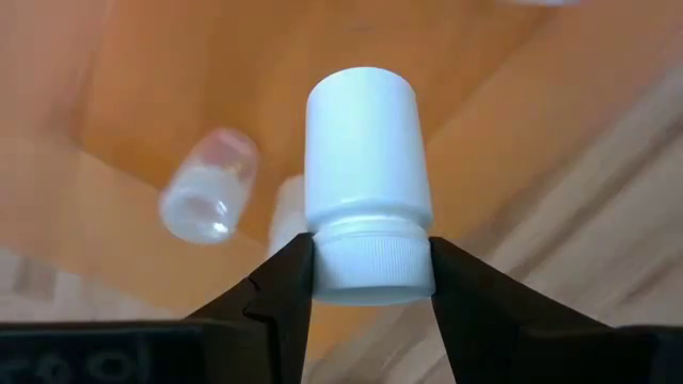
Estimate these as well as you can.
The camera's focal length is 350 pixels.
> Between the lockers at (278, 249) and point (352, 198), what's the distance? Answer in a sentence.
I don't see the lockers anywhere in the frame.
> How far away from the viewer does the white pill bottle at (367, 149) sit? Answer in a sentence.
The estimated depth of the white pill bottle at (367, 149) from the camera is 4.0 in.
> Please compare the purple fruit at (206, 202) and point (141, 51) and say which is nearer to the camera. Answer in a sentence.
I can't find the purple fruit in this picture.
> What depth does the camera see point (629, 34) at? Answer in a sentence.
Point (629, 34) appears at a camera distance of 7.5 in.
